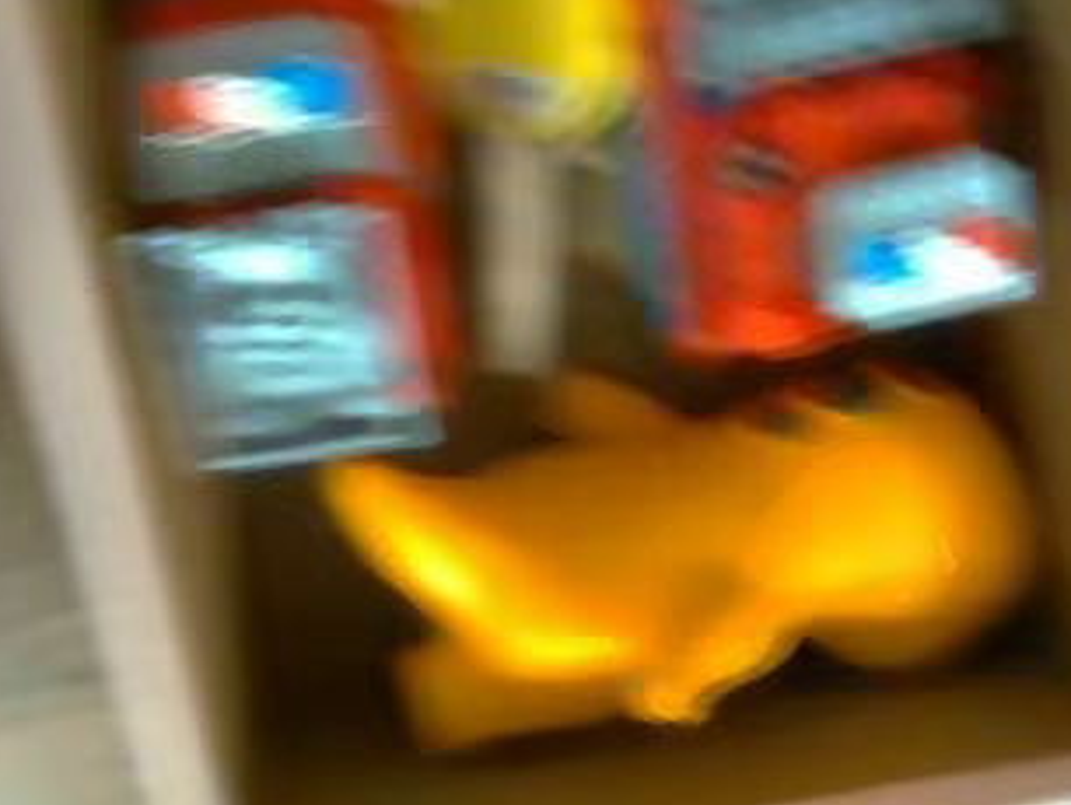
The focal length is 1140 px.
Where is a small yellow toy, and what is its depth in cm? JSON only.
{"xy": [624, 568], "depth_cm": 23.5}
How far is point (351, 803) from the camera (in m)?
0.244
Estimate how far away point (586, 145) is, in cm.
26.0
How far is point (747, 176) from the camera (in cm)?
21.6
